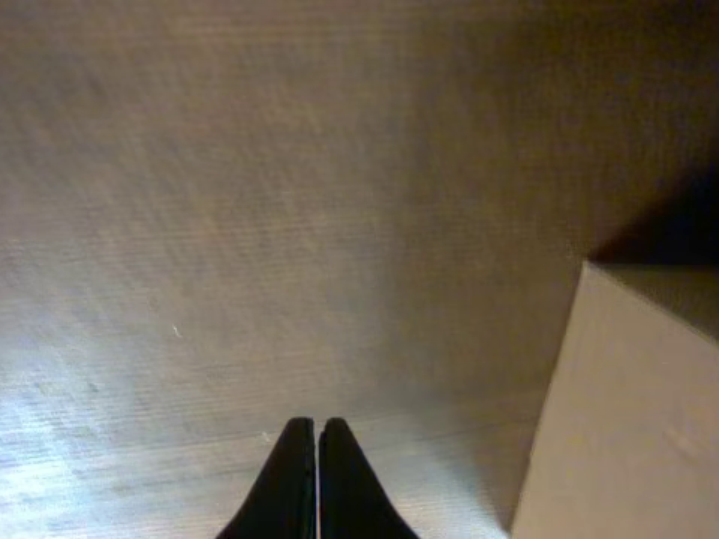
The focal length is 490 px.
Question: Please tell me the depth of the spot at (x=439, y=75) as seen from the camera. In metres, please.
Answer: About 0.143 m.

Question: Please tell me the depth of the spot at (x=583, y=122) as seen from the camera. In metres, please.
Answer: About 0.154 m.

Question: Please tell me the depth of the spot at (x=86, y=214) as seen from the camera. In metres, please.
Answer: About 0.143 m.

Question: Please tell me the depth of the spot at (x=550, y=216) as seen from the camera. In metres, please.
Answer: About 0.164 m.

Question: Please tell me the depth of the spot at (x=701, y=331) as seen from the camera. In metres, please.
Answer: About 0.139 m.

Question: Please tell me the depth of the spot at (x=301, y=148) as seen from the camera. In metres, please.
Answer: About 0.145 m.

